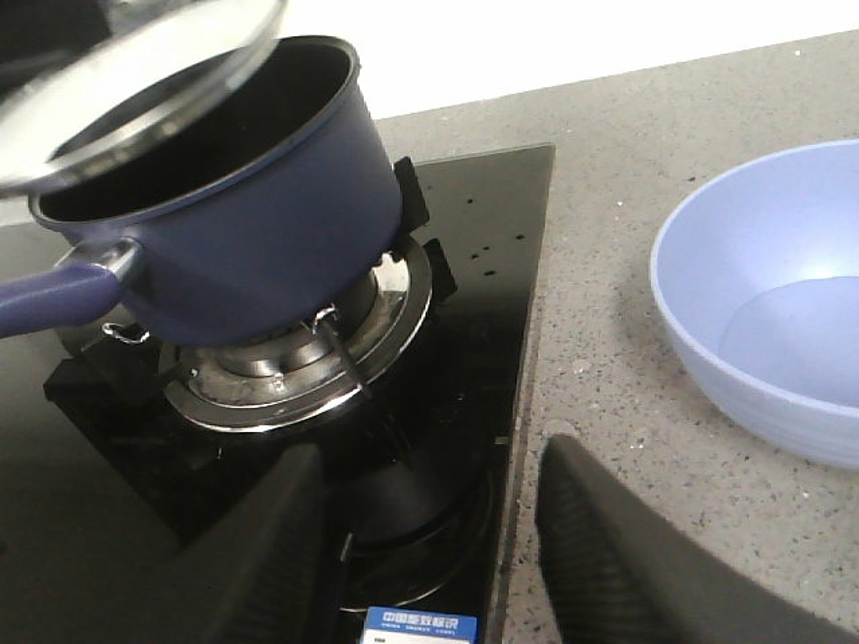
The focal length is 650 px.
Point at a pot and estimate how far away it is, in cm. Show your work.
Pixel: (234, 228)
Edge pixels: (60, 325), (374, 128)
Size in the image = √((374 - 60)² + (325 - 128)²) = 371 px
Real size ≈ 16.7 cm
Distance from the camera = focal length · real size / size in the image = 650 · 16.7 / 371 = 29.3 cm
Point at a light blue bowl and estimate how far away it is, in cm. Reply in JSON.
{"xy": [756, 255], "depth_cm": 31.4}
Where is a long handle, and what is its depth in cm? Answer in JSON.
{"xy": [73, 294], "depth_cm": 24.6}
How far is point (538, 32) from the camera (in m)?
0.543
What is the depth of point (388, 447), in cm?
32.6
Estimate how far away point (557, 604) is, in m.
0.105
